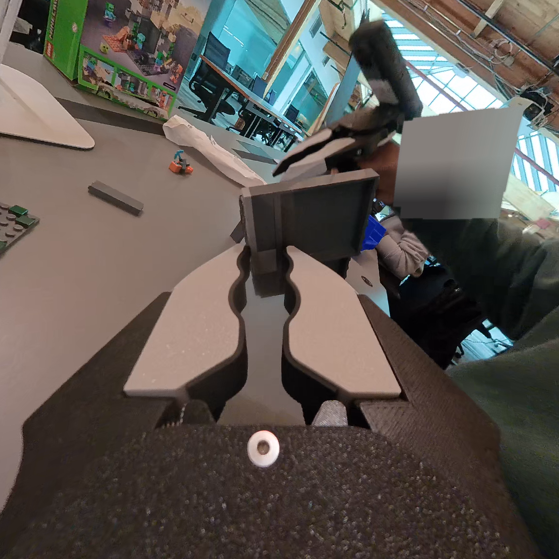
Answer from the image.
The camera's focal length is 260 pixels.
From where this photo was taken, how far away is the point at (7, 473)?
Approximately 107 mm.
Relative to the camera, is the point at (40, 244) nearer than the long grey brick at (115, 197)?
Yes.
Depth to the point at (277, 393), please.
Around 227 mm.
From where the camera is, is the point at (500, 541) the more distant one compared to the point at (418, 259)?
No.
